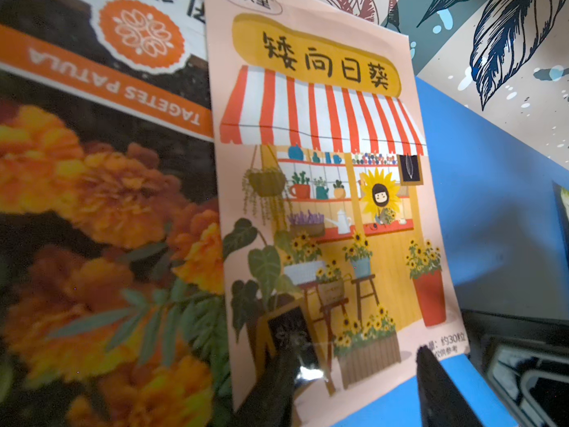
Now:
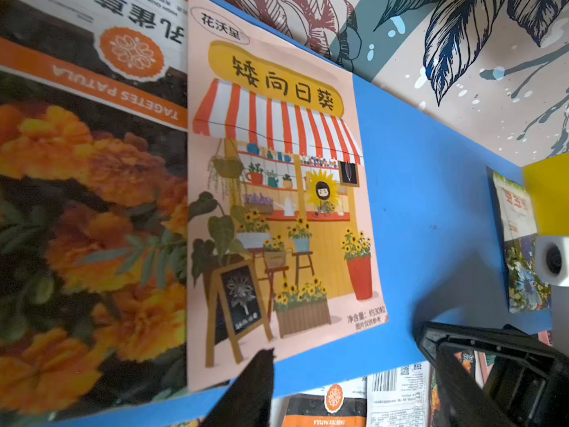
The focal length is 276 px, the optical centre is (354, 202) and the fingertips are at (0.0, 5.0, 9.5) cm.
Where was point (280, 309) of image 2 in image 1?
[343, 353]
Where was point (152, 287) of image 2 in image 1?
[156, 364]
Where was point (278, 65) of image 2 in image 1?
[319, 37]
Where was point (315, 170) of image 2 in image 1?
[371, 170]
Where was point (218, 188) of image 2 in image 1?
[257, 212]
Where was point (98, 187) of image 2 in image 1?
[87, 222]
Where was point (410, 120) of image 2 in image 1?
[464, 120]
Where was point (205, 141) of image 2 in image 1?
[236, 151]
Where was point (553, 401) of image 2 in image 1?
out of view
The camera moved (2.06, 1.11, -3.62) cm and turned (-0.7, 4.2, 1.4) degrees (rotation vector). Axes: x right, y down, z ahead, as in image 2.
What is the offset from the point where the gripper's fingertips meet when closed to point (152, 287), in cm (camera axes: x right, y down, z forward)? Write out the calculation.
Match in image 1: (156, 364)
Lens distortion: small
With the camera's turn undone = (156, 364) rotated by (0.7, -4.2, -1.4) degrees = (130, 374)
Shift in y = 374 - 287 = 87 px
Pixels from centre = 374 - 202 = 172 px
Depth = (focal length * move down - pixels from centre * move ahead) / shift = (276 * 1.11 - 172 * (-3.62)) / 87 = (306.36 - (-622.64)) / 87 = 929 / 87 = 10.7 cm
Right of the camera: about -7.8 cm
Down from the camera: about 3.1 cm
From the fingertips = (right, down, depth) - fingertips = (-7.8, 3.1, 10.7) - (0.0, 5.0, 9.5) = (-7.8, -1.9, 1.2) cm
Is that point where the fingertips would close? no
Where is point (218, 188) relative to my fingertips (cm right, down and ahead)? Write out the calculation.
Match in image 1: (257, 212)
Lens distortion: small, but non-square pixels can throw off triangulation
Estimated depth: about 13.2 cm
Right of the camera = (x - centre x) * depth / focal length = (218 - 354) * 13.2 / 276 = -6.5 cm
Down from the camera = (y - centre y) * depth / focal length = (188 - 202) * 13.2 / 276 = -0.7 cm
From the fingertips = (right, down, depth) - fingertips = (-6.5, -0.7, 13.2) - (0.0, 5.0, 9.5) = (-6.5, -5.7, 3.7) cm
Is that point where the fingertips would close? no
